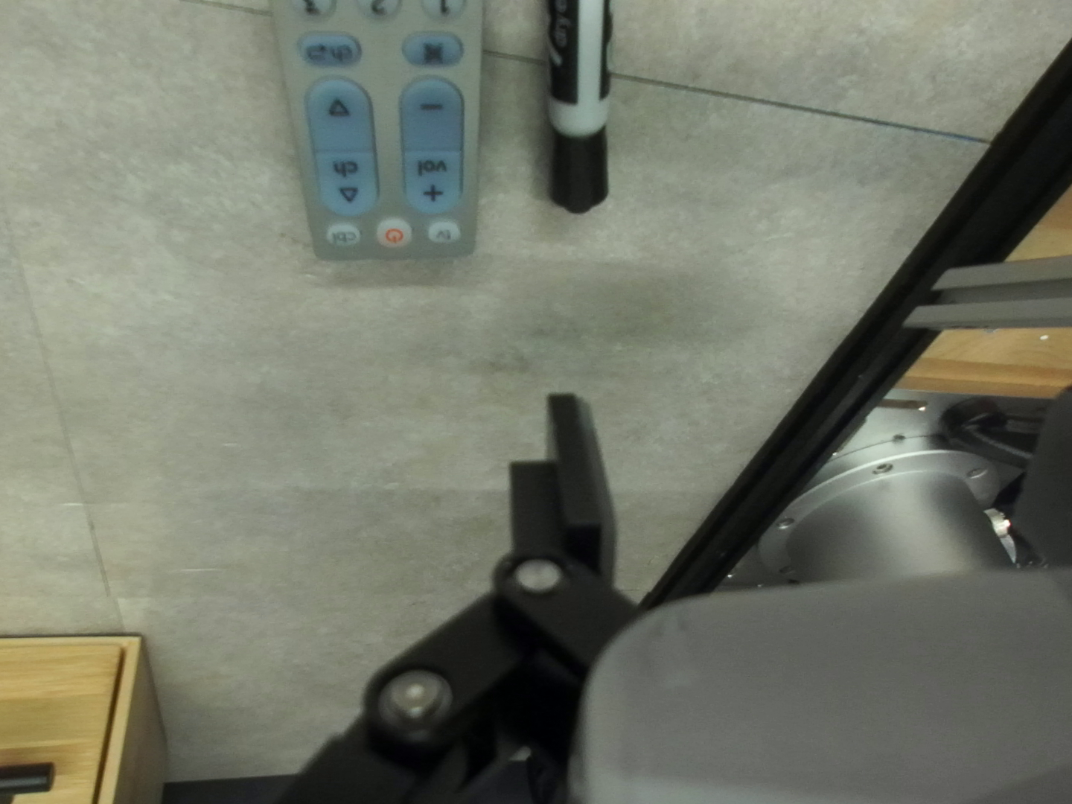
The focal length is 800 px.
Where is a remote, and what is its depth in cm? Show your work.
Position in the image: (380, 56)
Edge pixels: (292, 129), (478, 129)
Apparent size = 478 - 292 = 186 px
True size ≈ 4.6 cm
Distance from the camera = focal length * true size / apparent size = 800 * 4.6 / 186 = 19.8 cm
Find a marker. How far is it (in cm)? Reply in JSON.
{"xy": [574, 40], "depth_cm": 19.5}
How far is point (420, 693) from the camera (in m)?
0.094
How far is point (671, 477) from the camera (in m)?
0.383
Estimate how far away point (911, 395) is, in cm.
35.3
